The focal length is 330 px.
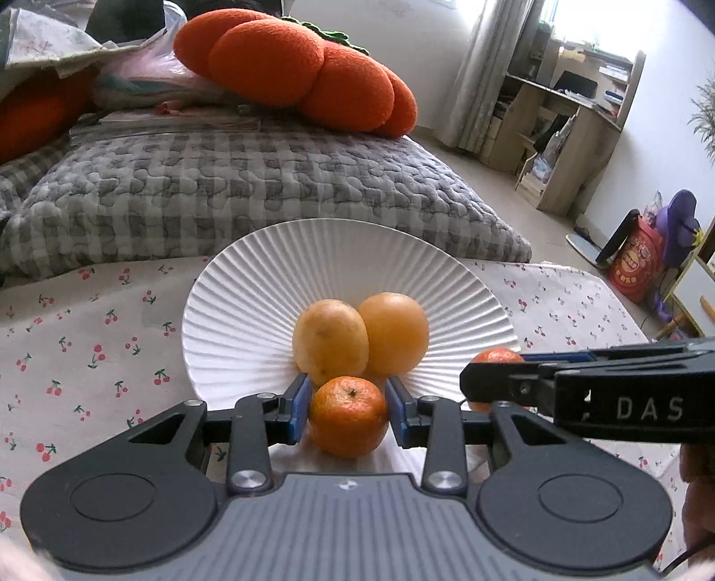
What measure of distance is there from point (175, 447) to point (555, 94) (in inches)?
83.73

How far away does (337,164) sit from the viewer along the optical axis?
30.7 cm

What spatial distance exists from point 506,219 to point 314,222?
147.0cm

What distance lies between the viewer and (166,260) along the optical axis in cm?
25.0

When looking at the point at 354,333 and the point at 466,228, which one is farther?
the point at 466,228

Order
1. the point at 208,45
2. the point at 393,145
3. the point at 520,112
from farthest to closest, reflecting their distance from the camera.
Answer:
1. the point at 520,112
2. the point at 393,145
3. the point at 208,45

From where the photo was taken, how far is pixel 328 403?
0.13m

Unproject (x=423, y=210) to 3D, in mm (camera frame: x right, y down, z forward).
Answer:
(77, -96, 321)

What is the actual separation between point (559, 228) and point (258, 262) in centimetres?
185.7

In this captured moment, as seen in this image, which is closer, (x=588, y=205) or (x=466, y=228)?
(x=466, y=228)

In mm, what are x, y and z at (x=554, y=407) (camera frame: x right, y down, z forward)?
(59, 29, 78)

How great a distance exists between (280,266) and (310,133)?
0.21m

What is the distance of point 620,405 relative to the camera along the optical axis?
0.06 metres

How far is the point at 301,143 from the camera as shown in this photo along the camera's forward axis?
32.2 centimetres

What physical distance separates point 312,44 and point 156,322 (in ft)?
1.07

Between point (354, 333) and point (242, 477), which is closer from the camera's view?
point (242, 477)

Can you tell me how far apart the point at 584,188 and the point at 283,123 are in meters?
2.03

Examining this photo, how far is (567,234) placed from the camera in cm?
150.8

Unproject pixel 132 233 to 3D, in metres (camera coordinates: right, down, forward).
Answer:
(-0.181, -0.060, 0.233)

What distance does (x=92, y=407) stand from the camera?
0.16m

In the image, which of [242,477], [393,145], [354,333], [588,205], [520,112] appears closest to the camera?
[242,477]

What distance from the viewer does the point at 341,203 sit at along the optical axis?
291mm

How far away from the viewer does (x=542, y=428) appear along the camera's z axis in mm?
76
